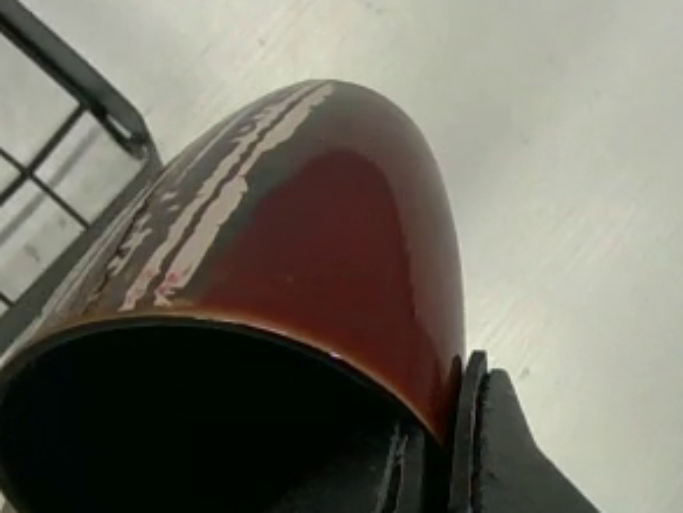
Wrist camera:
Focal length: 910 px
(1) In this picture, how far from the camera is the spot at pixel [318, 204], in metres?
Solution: 0.141 m, roughly.
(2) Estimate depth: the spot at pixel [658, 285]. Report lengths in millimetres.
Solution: Its depth is about 371 mm.
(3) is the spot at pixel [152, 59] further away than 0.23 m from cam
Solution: Yep.
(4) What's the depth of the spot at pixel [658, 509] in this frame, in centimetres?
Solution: Roughly 36.5 cm.
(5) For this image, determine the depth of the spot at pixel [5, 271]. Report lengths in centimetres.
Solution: The spot at pixel [5, 271] sits about 34.0 cm away.
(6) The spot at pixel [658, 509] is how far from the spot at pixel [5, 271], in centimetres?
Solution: Looks like 26.9 cm.
